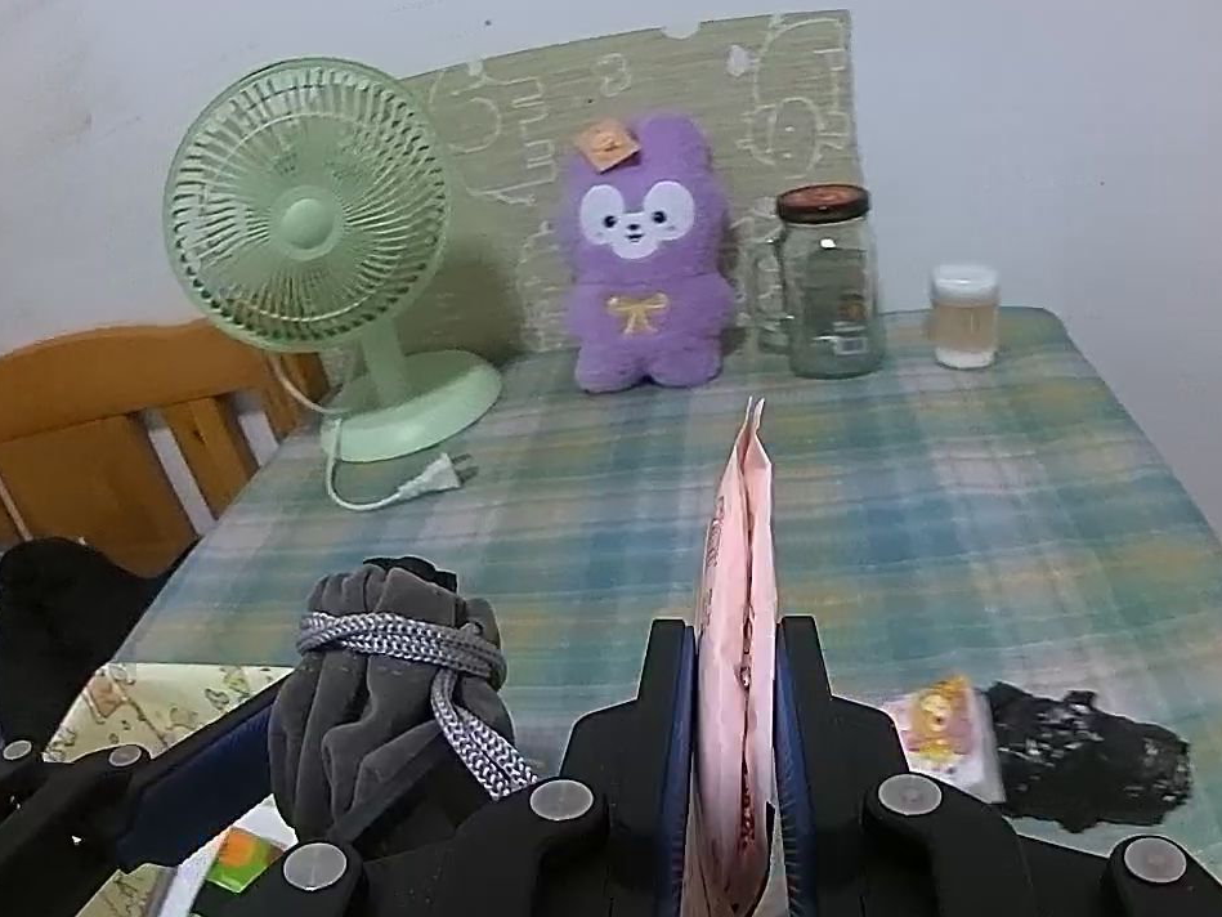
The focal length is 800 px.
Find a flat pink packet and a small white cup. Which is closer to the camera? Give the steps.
Flat pink packet: at (735, 653), depth ≈ 10.9 cm
Small white cup: at (963, 314), depth ≈ 58.8 cm
Depths: 10.9 < 58.8
Closer: flat pink packet
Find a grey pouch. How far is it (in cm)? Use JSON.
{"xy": [375, 705], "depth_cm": 12.7}
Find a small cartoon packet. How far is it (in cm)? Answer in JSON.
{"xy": [941, 724], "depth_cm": 27.1}
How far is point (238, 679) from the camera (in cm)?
26.1
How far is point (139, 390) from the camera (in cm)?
73.6
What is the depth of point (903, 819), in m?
0.073
